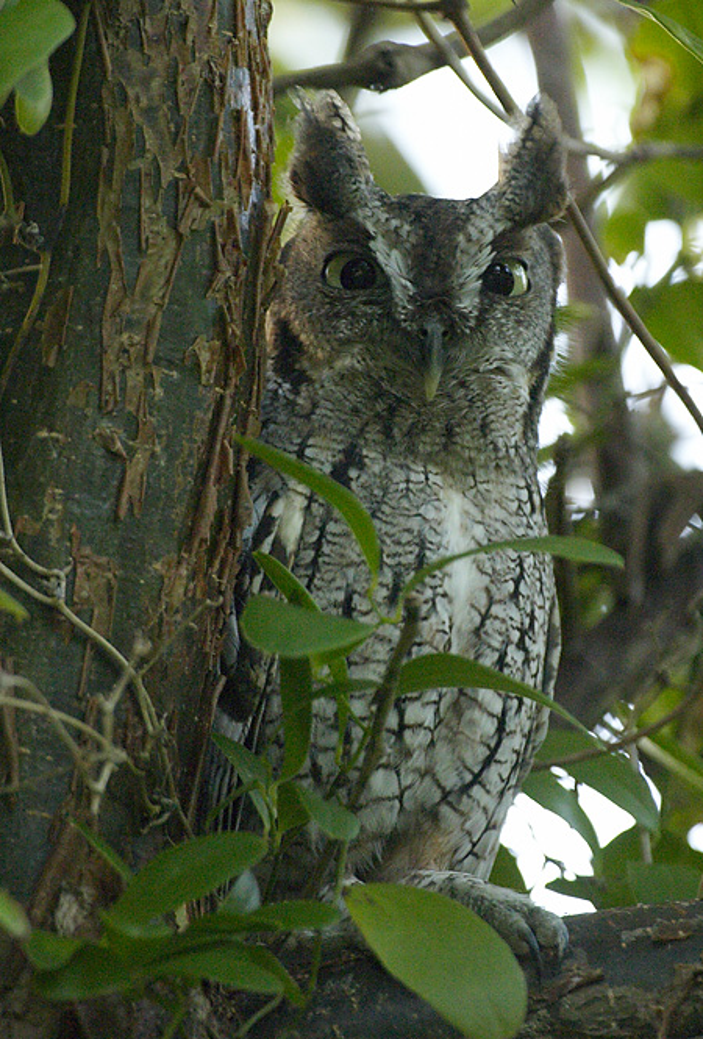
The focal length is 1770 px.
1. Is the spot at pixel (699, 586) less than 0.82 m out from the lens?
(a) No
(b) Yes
b
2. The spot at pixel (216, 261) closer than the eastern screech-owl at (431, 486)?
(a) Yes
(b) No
a
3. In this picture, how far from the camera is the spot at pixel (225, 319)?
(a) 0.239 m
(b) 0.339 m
b
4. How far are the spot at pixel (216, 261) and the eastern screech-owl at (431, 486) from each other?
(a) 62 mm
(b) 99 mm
b
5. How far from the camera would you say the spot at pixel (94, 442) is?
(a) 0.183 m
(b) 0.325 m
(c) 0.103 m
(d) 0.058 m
b
